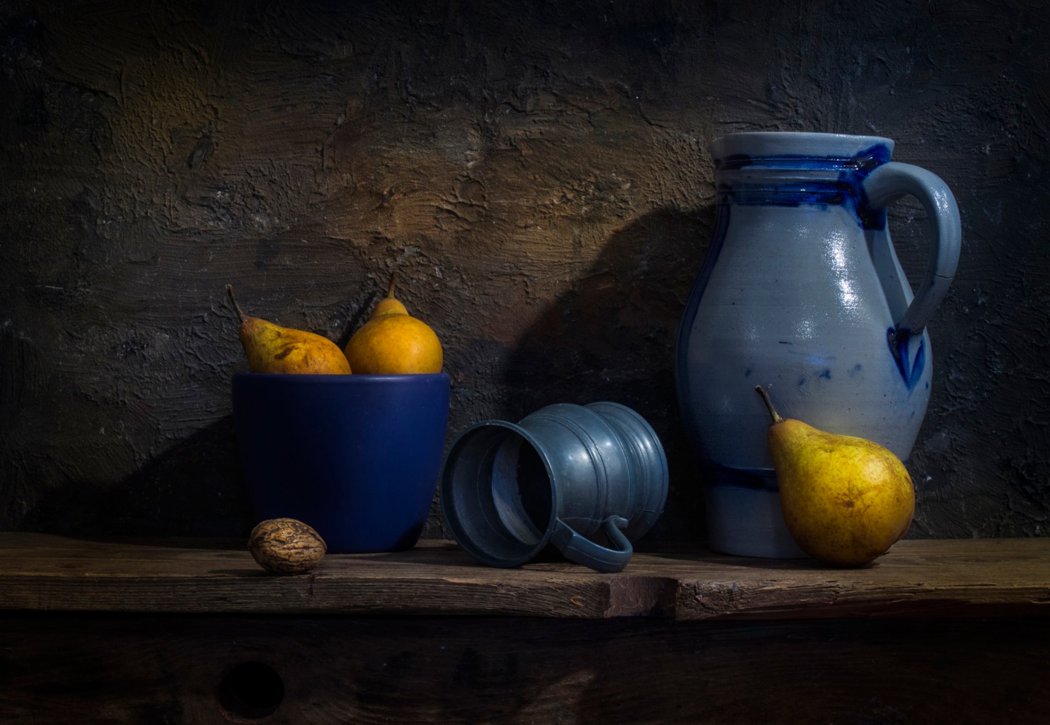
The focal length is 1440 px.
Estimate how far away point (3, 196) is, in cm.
90.4
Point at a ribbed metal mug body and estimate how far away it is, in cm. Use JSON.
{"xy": [554, 485], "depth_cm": 75.1}
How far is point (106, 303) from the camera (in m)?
0.90
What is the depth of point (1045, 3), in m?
0.88
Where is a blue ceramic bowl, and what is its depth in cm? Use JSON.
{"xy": [344, 452], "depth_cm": 79.0}
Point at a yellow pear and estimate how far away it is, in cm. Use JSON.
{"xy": [839, 492], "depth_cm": 73.8}
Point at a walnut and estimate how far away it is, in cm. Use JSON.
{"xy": [286, 545], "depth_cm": 72.4}
